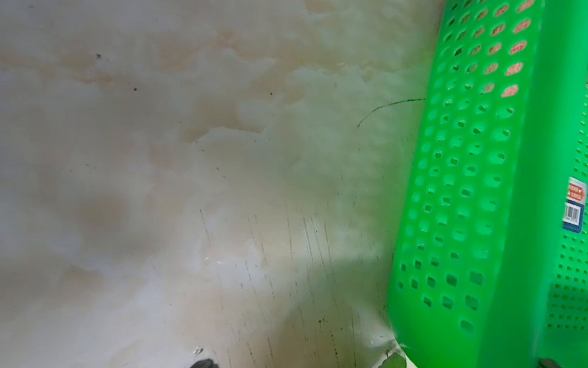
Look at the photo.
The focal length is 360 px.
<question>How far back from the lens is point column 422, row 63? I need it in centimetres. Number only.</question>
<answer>17.2</answer>
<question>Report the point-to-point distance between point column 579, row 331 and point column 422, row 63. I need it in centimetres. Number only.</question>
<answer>22.8</answer>
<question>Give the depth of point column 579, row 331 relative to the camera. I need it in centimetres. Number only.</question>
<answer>23.0</answer>
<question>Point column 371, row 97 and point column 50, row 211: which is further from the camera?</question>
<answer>point column 371, row 97</answer>
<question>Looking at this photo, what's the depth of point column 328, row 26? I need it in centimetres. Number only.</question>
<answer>15.4</answer>
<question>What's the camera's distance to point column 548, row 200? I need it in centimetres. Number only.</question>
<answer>7.4</answer>
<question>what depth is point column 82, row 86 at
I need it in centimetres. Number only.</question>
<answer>12.7</answer>
